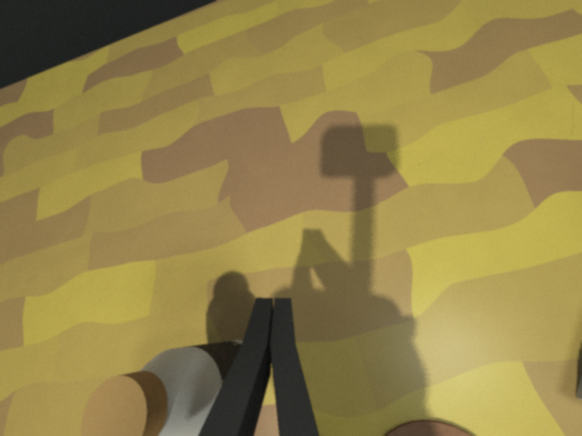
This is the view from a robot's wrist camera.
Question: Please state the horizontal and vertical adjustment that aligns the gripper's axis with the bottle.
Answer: Correction is 4.8 cm left and 2.9 cm down.

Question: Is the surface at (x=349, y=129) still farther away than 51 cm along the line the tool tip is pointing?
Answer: No.

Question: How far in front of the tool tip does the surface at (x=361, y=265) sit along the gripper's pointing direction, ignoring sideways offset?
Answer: About 9.5 cm, forward only.

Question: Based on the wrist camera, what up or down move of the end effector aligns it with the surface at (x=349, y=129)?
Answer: It's 2.8 cm up.

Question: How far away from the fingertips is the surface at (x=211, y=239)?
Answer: roughly 16.6 cm

